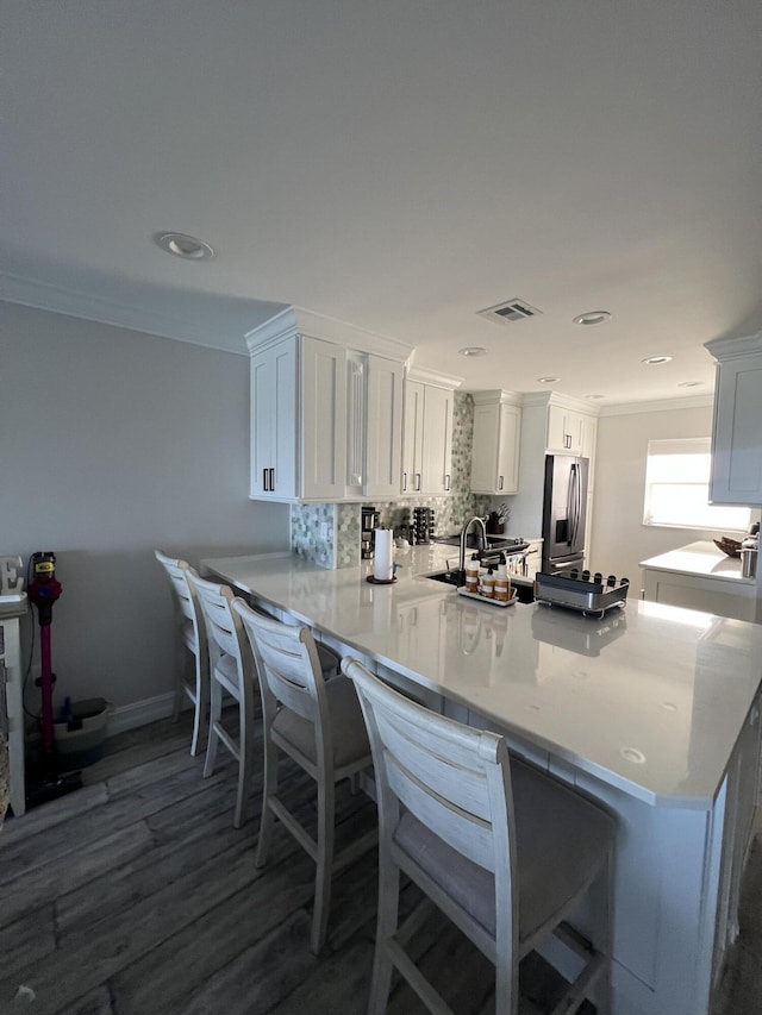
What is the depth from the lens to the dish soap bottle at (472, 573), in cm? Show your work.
Edges: (472, 553), (472, 593)
Actual size across the line of sight ≈ 19.8 cm
Size in pixels = 593 - 553 = 40 px
Focal length ≈ 410 px
Distance = focal length · actual size / size in pixels = 410 · 19.8 / 40 = 202.9 cm
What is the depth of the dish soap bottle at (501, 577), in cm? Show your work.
Edges: (503, 553), (503, 602)
Actual size across the line of sight ≈ 22.5 cm
Size in pixels = 602 - 553 = 49 px
Distance = focal length · actual size / size in pixels = 410 · 22.5 / 49 = 188.3 cm
